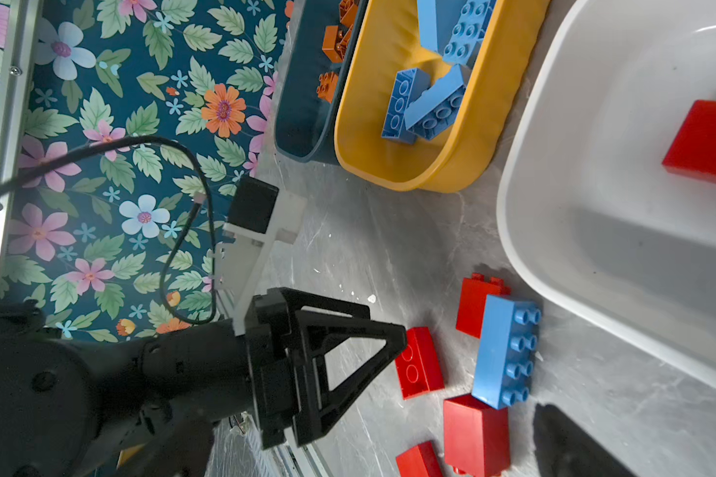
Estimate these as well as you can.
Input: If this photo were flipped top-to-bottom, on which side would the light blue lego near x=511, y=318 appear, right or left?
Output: right
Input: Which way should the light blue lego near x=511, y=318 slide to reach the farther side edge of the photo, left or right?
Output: left
